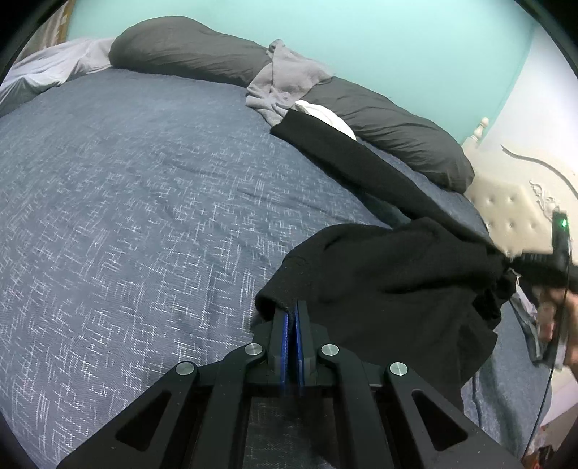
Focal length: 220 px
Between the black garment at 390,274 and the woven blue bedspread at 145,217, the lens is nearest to the woven blue bedspread.
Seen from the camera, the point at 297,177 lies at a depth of 34.2 centimeters.
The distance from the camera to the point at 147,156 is 22.7 centimeters.
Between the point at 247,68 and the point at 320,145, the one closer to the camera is the point at 320,145.
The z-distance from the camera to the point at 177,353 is 12.1 centimeters.
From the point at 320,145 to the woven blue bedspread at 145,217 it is 35.0 centimeters.
